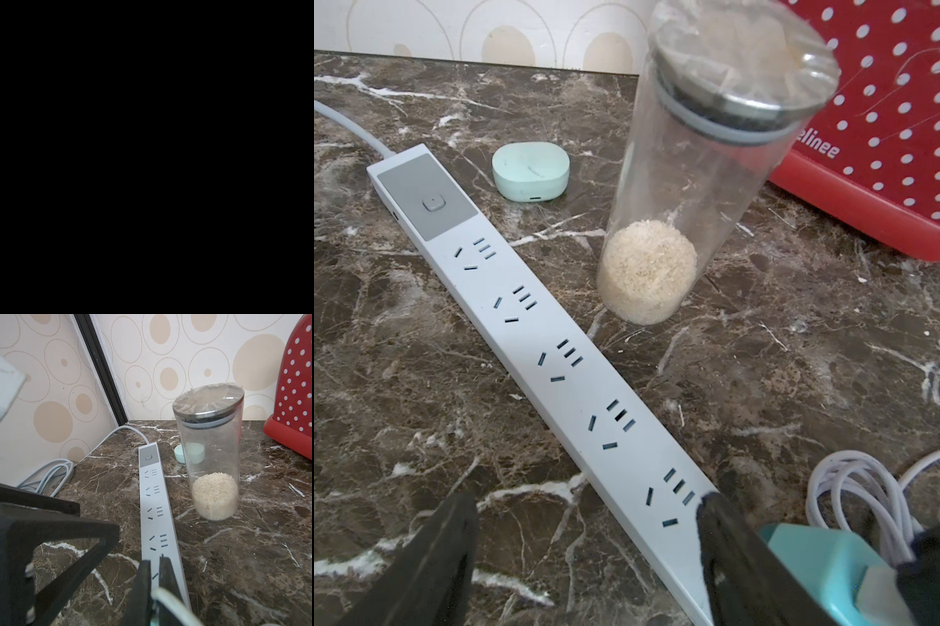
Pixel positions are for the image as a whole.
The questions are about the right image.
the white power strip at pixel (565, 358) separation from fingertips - 10 cm
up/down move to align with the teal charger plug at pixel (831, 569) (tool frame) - down 4 cm
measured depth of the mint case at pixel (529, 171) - 26 cm
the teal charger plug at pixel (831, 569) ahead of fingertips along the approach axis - 1 cm
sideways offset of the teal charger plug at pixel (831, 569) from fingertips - right 9 cm
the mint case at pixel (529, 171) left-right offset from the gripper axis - left 4 cm
